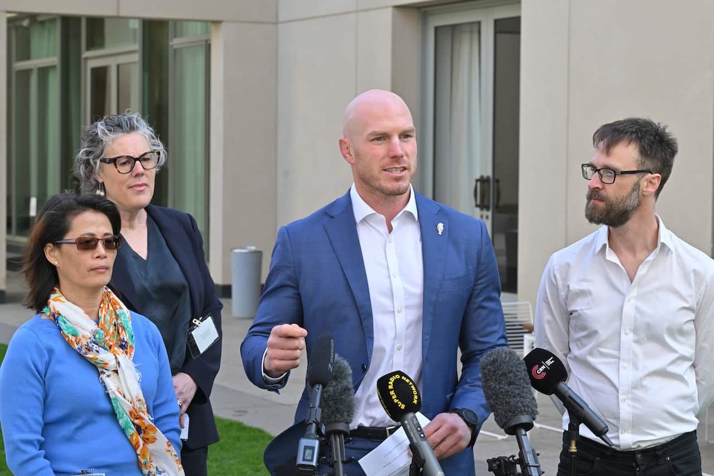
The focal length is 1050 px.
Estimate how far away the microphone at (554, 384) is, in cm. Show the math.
Edges: (524, 356), (613, 445)
Real size parallel to the image plane ≈ 38.0 cm
Apparent size = √((613 - 524)² + (445 - 356)²) = 126 px
Depth = focal length · real size / apparent size = 1050 · 38.0 / 126 = 316.7 cm
